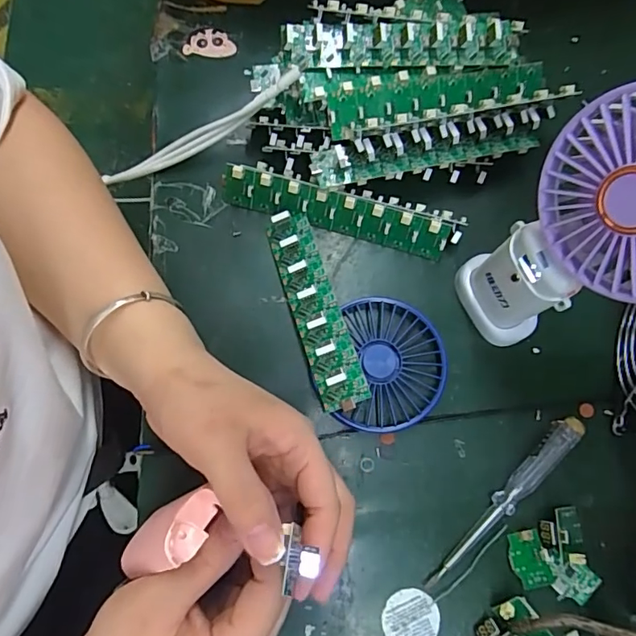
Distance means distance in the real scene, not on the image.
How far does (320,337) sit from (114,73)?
3.810 feet

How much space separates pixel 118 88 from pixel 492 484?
123.7 centimetres

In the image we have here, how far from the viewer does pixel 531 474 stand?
1.013 feet

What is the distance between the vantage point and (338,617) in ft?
0.965

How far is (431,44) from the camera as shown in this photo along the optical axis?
0.332m

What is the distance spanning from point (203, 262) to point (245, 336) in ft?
0.199

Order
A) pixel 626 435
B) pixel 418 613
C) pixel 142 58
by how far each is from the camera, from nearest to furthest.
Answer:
pixel 418 613
pixel 626 435
pixel 142 58

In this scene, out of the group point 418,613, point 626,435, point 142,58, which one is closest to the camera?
point 418,613

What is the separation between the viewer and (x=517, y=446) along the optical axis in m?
0.321

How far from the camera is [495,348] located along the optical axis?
0.339 m

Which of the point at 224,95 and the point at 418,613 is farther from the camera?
the point at 224,95

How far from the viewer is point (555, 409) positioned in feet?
1.083

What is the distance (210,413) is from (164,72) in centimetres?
27.7

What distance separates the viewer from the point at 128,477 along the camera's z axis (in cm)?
39.1

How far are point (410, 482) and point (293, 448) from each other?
0.098m

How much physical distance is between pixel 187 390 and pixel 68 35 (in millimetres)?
1335

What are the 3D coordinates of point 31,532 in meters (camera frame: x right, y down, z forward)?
(-0.151, 0.113, 0.261)

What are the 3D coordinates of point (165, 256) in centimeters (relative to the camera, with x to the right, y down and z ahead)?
(-10.7, -4.3, 34.7)

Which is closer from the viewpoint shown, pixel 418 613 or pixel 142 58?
pixel 418 613

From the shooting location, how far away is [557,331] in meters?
0.339

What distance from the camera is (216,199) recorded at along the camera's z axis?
0.358 metres

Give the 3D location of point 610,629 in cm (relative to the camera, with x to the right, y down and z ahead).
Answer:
(10.7, 11.4, 18.1)

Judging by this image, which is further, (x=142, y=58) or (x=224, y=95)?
(x=142, y=58)
